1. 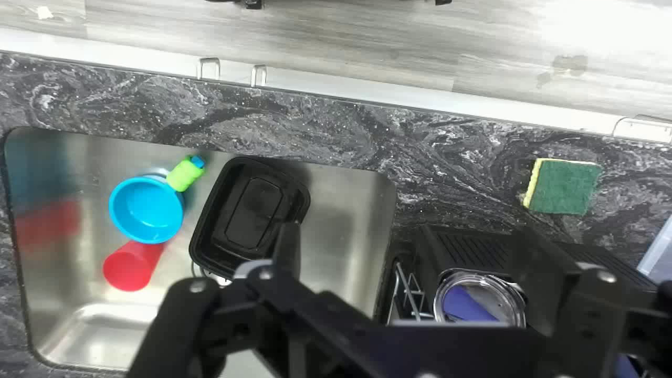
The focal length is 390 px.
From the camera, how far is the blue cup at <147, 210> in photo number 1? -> 26.2 inches
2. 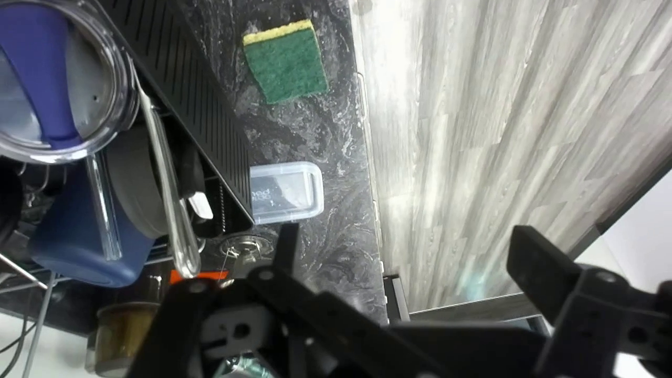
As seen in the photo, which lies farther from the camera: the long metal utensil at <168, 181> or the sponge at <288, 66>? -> the sponge
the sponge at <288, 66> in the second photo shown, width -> 2.9 inches
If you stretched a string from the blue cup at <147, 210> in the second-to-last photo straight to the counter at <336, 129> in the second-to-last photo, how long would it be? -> 15.2 inches
